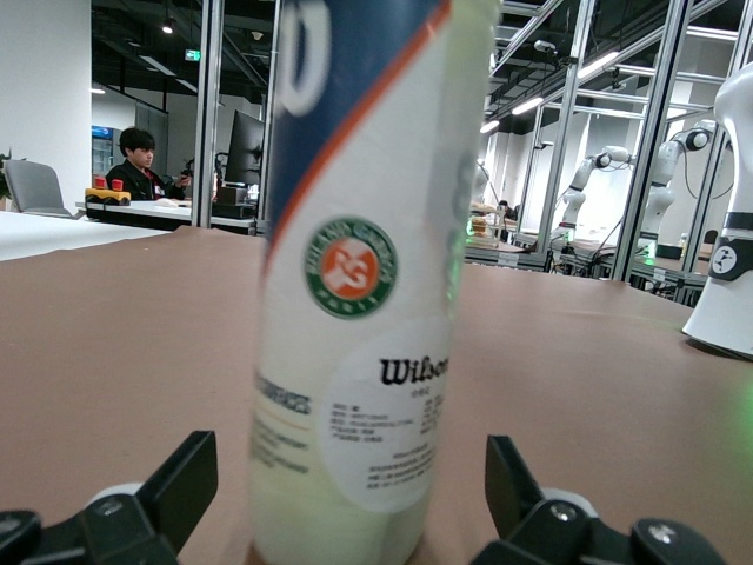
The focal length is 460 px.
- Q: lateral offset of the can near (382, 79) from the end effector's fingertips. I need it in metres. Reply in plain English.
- The left/right gap between the gripper fingers and the can measures 0.011 m right.
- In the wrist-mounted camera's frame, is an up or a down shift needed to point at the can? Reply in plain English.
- Per the wrist feed, pointing the jaws at the can needs a move up.
